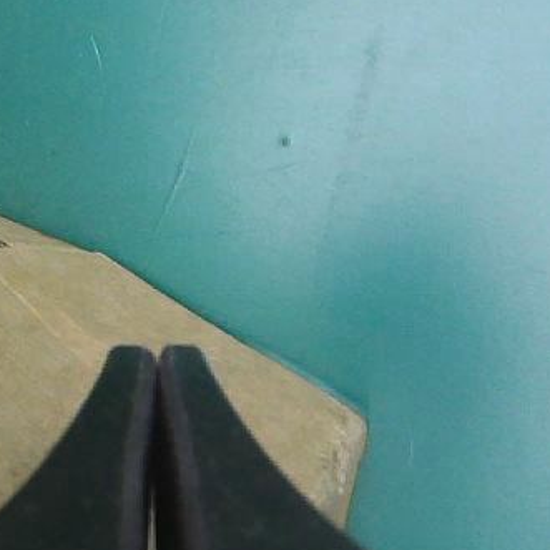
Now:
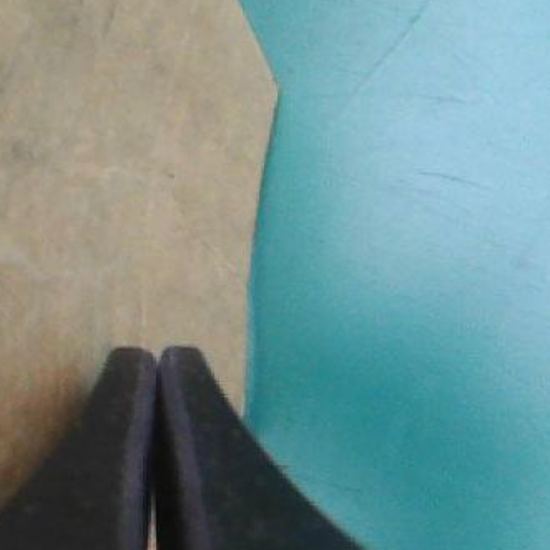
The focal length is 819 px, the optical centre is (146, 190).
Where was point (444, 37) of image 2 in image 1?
[203, 182]
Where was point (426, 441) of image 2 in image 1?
hidden
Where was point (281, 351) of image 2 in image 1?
hidden
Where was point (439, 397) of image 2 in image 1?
hidden
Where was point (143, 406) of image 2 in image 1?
on the gripper
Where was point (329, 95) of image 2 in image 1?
[130, 246]
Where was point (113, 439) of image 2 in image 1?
on the gripper
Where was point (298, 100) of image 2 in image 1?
[108, 254]
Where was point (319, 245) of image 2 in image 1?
hidden
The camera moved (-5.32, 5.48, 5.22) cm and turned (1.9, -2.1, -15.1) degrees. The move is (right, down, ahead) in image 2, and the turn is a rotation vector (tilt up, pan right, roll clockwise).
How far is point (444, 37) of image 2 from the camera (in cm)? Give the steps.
Same point in image 1: (203, 182)
Lens distortion: small
Without the rotation = (203, 182) rotated by (-1.9, 2.1, 15.1) degrees = (229, 228)
Shift in x = 229 - 444 = -215 px
Pixels from centre = 229 - 146 = 83 px
Depth = (focal length * move right - pixels from centre * move ahead) / shift = (819 * (-5.32) - 83 * 5.22) / (-215) = (-4357.08 - 433.26) / (-215) = -4790.34 / (-215) = 22.3 cm
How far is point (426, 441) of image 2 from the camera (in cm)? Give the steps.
Same point in image 1: hidden, so can't triangulate
Estimated depth ≈ 21.1 cm
